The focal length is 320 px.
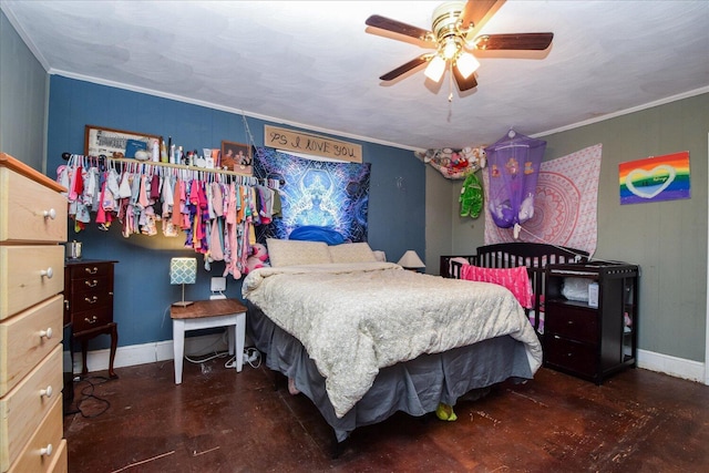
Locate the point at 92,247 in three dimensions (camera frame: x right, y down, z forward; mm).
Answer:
(-2149, 91, 2613)

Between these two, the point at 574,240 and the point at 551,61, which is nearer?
the point at 551,61

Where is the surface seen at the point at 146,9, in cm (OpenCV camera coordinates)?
(-117, -128, 179)

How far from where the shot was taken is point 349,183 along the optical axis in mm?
3826

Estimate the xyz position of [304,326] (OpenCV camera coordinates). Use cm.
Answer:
(-28, 49, 175)

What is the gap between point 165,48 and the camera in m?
2.15

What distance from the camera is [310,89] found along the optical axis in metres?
2.69

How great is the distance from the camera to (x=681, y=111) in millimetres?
2697

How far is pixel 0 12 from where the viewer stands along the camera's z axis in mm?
1771

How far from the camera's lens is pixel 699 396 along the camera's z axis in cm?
231

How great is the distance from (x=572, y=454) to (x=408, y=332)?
1.04 metres

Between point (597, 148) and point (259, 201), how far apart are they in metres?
3.40

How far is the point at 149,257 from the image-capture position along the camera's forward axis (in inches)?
111

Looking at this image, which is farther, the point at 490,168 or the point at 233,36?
the point at 490,168

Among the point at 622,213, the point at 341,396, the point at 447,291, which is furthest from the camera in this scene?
the point at 622,213

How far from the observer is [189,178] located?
278 cm

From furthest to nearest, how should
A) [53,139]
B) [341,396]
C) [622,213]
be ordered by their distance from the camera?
[622,213], [53,139], [341,396]

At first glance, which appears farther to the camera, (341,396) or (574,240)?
(574,240)

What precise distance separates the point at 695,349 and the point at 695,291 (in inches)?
18.5

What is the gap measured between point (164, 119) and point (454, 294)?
9.41 ft

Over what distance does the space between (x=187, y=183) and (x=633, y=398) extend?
380 centimetres

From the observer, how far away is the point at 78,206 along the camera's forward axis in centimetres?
233

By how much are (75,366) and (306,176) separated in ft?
8.46
